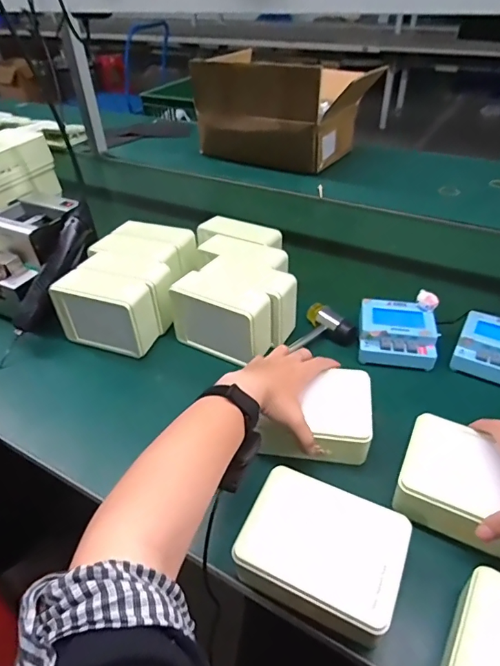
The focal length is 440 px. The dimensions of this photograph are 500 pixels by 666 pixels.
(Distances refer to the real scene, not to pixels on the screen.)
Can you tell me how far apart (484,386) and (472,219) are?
66.1 cm

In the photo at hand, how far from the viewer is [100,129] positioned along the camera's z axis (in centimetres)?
135.4

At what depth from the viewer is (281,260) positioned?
659mm

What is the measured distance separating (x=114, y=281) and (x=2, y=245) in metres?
0.242

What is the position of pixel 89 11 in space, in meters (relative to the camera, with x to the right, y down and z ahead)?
(-0.237, -0.476, 0.643)

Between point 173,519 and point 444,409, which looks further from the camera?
point 444,409

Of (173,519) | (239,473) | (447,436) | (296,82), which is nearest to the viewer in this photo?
(173,519)

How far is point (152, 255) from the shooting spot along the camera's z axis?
27.33 inches

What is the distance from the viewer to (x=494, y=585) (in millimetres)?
356

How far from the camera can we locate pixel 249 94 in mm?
1171

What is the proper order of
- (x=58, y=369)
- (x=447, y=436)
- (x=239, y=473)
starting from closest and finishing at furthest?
(x=239, y=473), (x=447, y=436), (x=58, y=369)

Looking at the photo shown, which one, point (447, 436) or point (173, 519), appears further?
point (447, 436)

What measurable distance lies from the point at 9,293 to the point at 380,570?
0.644 metres

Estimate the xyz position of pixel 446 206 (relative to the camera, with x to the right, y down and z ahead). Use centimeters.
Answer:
(49.2, -31.6, 108.9)

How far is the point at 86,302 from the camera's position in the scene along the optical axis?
2.009ft

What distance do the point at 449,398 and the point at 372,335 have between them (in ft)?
0.439

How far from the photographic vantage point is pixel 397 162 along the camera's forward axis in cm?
111.0

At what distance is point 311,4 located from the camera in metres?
0.600

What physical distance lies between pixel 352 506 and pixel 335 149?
1043 millimetres

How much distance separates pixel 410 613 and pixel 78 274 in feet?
1.932

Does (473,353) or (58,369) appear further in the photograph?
(58,369)

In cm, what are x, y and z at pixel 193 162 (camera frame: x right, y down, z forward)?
(-16.6, -50.6, 128.6)

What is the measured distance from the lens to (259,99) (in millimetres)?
1167
